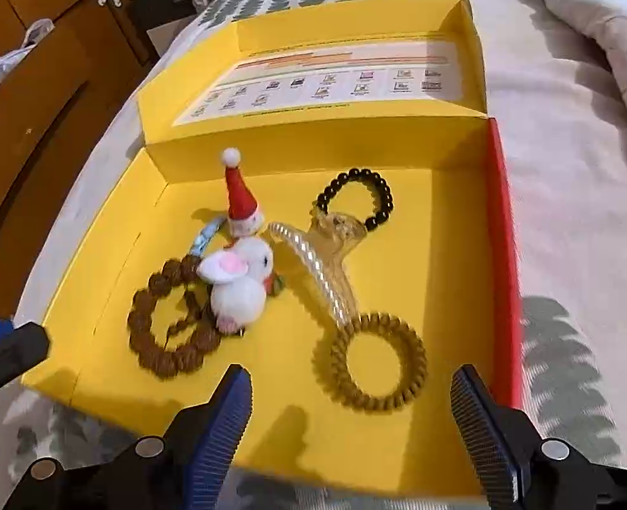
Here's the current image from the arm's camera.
Q1. Give me the depth of the surface at (x=197, y=424).
A1. 86 millimetres.

Q2. The surface at (x=513, y=66) or the surface at (x=13, y=235): which one is nearer the camera?
A2. The surface at (x=513, y=66).

Q3. Between the surface at (x=513, y=66) and the surface at (x=481, y=242), how far is it?
A3. 240 millimetres.

Q4. the depth at the surface at (x=481, y=242)?
A4. 253 millimetres.

Q5. Estimate depth: the surface at (x=499, y=17).
A5. 437 millimetres.

Q6. What depth would a depth sensor at the camera report for the surface at (x=76, y=366)?
A6. 282 millimetres.

Q7. camera to the surface at (x=400, y=352) distance pls
A7. 220 millimetres.

